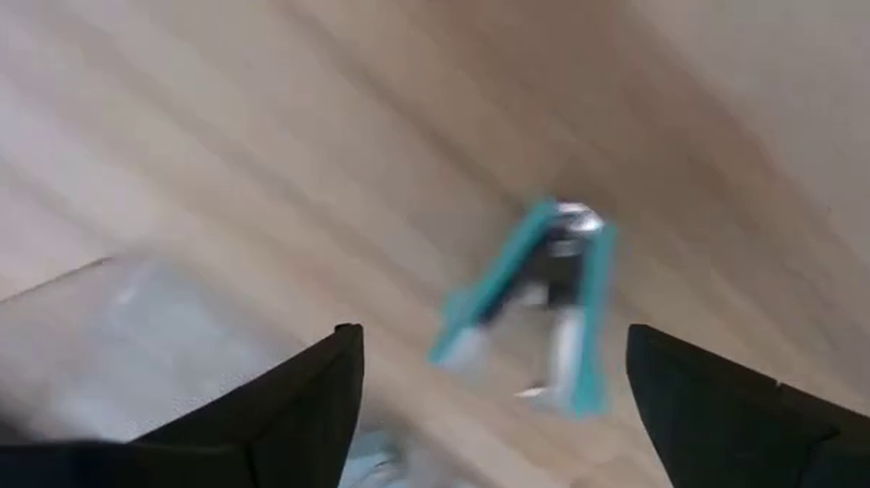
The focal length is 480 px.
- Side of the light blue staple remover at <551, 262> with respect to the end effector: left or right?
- right
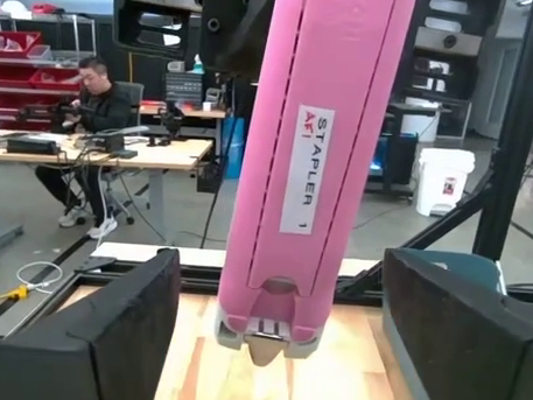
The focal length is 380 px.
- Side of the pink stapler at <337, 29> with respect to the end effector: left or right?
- right
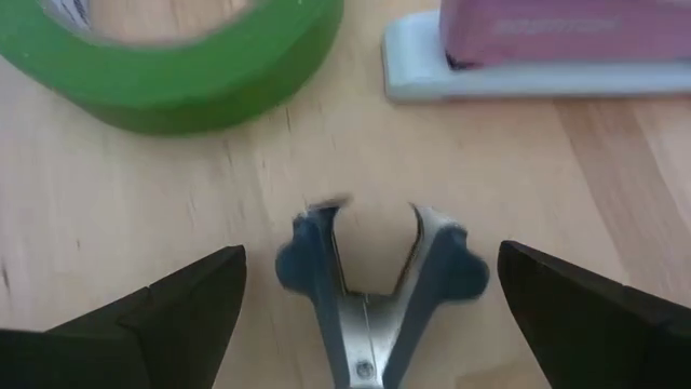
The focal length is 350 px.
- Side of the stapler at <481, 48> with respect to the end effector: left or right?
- right
